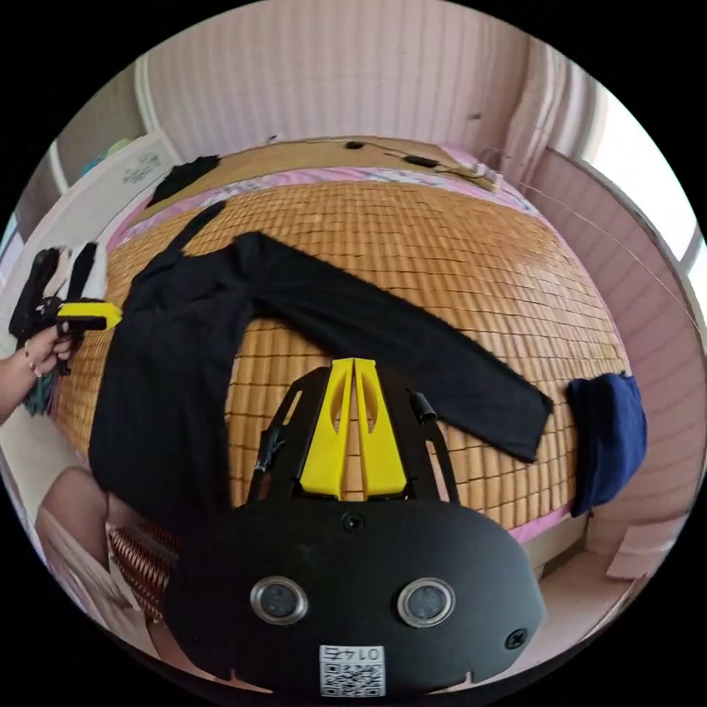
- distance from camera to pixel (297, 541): 3.9 cm
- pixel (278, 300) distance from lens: 32.4 cm
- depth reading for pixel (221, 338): 29.3 cm
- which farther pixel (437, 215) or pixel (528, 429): pixel (437, 215)
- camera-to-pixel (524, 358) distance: 28.8 cm
